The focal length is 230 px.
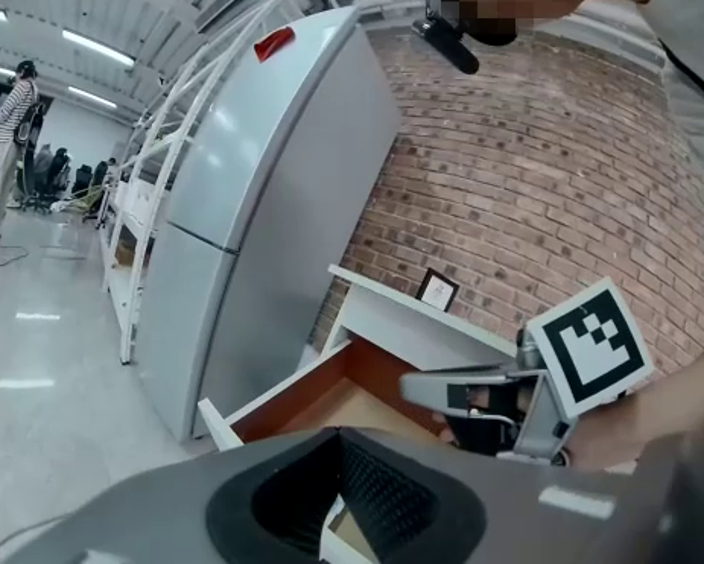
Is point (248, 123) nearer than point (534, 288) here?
Yes

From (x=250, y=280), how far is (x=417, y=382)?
21.16 inches

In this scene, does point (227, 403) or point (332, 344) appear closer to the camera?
point (332, 344)

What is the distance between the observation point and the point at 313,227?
74.7cm

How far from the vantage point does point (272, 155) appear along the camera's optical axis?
506 mm

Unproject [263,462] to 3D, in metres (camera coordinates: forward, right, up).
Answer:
(0.060, -0.030, -0.062)

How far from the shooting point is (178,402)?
0.54m

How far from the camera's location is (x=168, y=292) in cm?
59.9

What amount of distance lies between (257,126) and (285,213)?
0.783 ft

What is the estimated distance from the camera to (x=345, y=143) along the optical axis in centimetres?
71.6

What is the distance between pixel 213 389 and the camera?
1.943ft

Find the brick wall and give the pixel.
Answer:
(540, 192)

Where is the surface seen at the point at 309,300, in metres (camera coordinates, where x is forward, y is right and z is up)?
(0.884, -0.167, -0.070)

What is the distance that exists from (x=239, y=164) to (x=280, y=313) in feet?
1.56

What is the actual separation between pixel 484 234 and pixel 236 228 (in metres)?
0.82

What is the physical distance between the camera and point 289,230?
65.7 centimetres

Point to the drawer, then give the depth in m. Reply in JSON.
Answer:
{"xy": [315, 394], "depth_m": 0.384}

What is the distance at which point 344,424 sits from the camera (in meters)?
0.36

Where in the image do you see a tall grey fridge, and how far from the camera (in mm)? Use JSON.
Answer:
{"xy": [237, 207], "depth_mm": 487}

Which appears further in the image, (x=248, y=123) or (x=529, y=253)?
(x=529, y=253)
